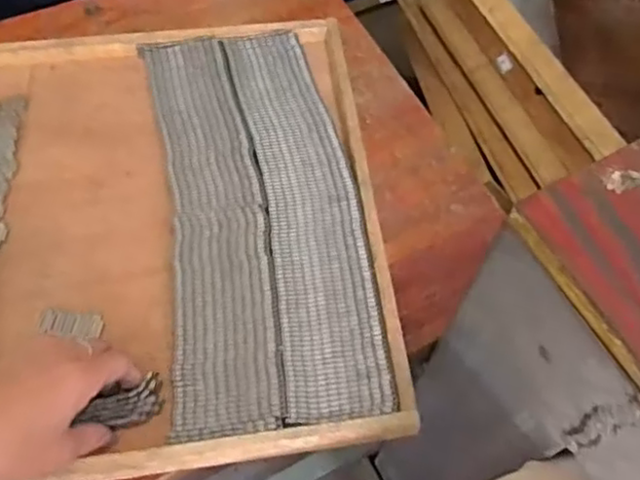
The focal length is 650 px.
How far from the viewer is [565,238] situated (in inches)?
11.92

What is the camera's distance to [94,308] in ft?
1.696

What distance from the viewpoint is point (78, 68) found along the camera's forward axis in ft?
2.047

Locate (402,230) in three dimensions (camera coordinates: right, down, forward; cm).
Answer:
(7.0, -1.3, 55.7)

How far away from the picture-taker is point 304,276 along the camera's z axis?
20.16 inches

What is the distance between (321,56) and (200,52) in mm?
123

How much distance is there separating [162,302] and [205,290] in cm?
3.9

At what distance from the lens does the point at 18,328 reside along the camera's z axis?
502 millimetres

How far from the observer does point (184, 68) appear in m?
0.606

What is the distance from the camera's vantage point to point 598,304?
0.952 ft

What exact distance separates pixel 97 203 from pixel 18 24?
0.862ft

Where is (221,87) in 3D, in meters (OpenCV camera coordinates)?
(-0.093, -0.147, 0.594)

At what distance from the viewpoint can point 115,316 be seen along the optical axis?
0.513 metres

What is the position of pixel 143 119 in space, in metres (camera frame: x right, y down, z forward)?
(-0.166, -0.118, 0.600)

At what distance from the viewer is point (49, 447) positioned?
40.1 centimetres

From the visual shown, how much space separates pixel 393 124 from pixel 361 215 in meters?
0.123

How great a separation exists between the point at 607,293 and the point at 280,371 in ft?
0.822

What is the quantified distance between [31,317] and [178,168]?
0.160 m
